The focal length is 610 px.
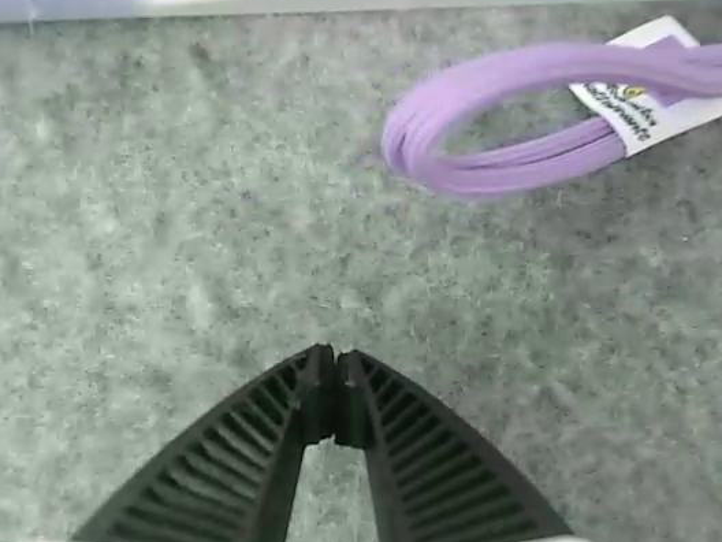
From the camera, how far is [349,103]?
0.469ft

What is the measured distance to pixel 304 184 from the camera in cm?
14.2

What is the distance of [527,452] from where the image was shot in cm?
13.1

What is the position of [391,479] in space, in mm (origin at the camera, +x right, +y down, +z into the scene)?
(5, 31, 93)

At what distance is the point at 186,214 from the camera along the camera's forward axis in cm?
14.3

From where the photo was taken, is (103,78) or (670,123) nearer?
(670,123)

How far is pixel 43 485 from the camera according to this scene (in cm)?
13.9

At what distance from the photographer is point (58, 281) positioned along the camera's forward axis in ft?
0.472

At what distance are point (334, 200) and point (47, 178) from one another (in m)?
0.067

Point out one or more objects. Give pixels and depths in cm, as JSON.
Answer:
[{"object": "small white tag", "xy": [642, 119], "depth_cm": 12.6}]

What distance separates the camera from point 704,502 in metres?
0.127

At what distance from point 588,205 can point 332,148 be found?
0.059 metres

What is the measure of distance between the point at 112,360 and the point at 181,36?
0.077m

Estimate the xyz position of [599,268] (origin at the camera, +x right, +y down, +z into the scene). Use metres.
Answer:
(0.052, 0.000, 0.134)

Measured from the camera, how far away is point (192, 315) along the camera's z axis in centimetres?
14.0

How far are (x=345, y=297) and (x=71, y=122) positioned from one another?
77 mm
